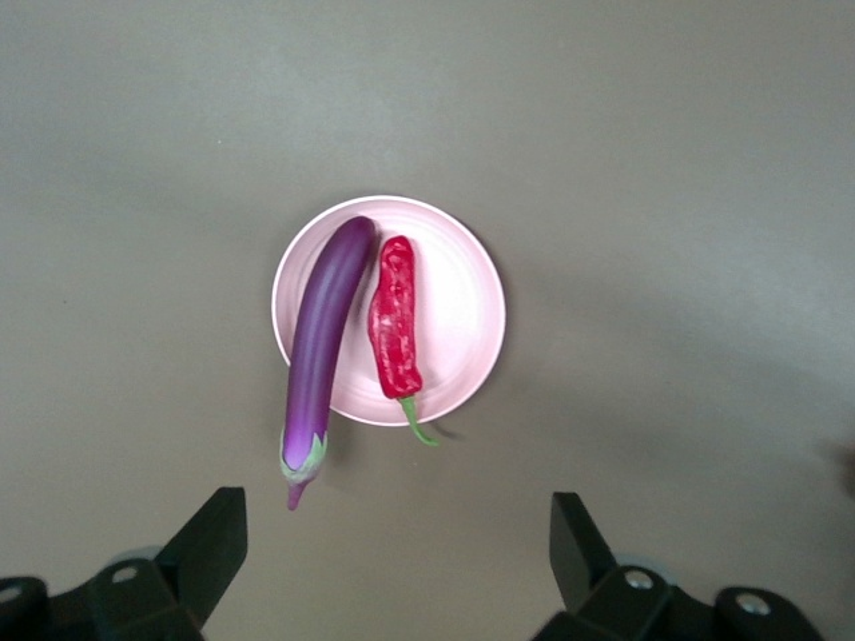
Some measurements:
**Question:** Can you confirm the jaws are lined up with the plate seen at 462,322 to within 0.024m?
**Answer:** Nope.

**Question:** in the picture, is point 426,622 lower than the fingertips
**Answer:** Yep.

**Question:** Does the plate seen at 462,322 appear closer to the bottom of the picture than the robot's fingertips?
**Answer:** Nope.

